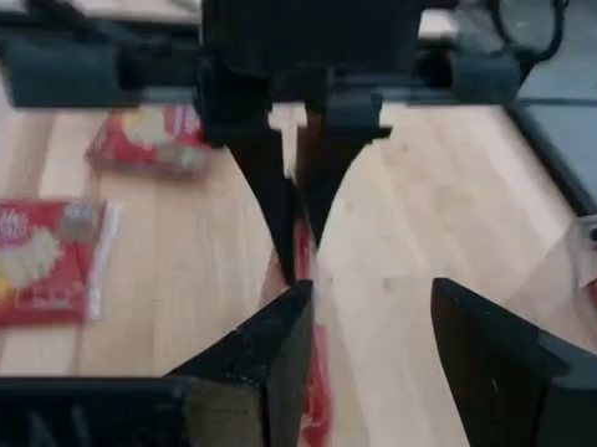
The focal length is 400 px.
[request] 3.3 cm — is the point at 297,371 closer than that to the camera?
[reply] No.
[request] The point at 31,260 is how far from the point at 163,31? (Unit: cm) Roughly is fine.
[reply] 31 cm.
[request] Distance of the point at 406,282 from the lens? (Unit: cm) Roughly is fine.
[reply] 35 cm.
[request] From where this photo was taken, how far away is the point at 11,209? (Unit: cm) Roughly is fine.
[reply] 33 cm.
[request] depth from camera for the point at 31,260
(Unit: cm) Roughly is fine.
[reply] 31 cm.
